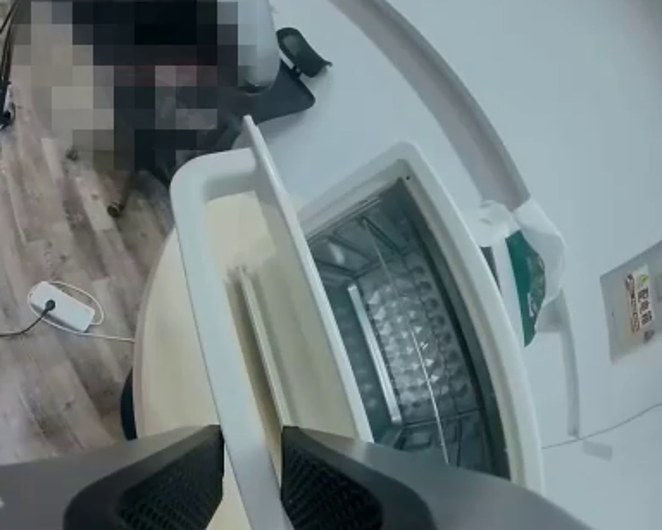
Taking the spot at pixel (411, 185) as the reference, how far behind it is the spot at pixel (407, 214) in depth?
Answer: 0.040 m
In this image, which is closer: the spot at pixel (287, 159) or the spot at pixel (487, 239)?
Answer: the spot at pixel (487, 239)
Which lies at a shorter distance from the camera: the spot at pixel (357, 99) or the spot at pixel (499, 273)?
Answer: the spot at pixel (499, 273)
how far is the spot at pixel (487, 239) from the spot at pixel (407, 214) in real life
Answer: 0.082 m
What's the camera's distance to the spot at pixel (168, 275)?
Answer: 0.249 m
